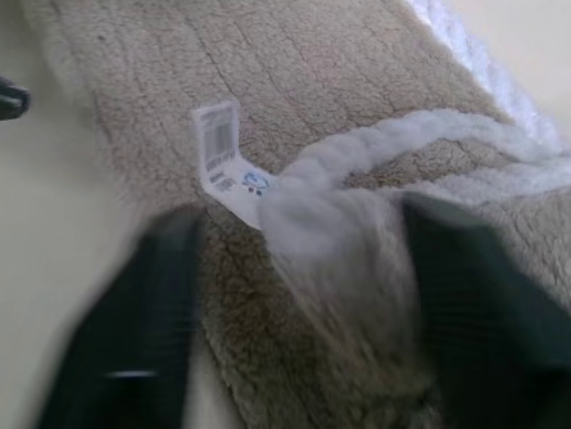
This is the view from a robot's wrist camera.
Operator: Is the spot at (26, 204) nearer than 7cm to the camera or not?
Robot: No.
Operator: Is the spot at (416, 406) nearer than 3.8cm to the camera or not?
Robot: No.
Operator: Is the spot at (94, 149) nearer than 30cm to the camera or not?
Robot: Yes.
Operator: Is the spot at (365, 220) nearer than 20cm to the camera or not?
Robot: Yes.
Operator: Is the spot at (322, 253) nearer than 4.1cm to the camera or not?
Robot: No.
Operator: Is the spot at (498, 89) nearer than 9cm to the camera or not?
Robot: No.
